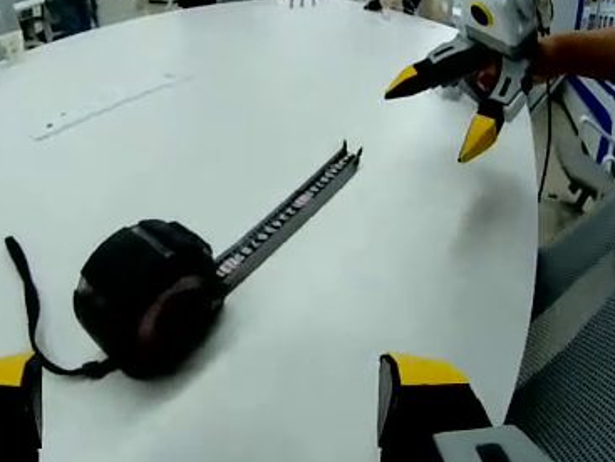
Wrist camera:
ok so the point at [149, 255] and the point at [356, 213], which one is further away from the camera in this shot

point at [356, 213]

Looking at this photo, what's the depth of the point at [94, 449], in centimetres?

15.6

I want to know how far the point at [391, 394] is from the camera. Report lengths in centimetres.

9.7

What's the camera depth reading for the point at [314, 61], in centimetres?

70.7

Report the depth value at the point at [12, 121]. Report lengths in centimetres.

39.7

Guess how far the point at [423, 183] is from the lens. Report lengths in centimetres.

40.5

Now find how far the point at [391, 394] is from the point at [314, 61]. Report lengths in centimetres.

73.6

